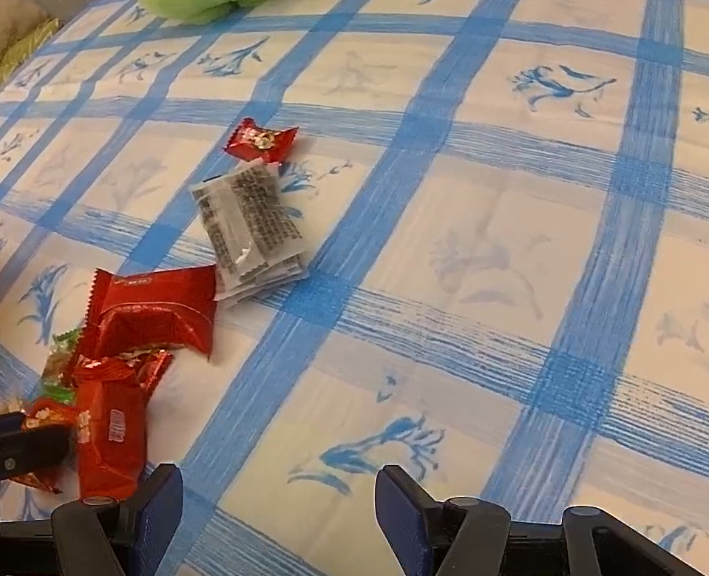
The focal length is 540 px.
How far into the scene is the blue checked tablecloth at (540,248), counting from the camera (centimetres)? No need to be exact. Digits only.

23

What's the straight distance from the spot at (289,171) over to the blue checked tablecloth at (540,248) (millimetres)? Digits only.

144

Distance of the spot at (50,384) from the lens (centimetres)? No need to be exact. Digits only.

24

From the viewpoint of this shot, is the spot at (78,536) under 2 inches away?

no

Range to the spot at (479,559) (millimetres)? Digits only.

74

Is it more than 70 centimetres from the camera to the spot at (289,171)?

no

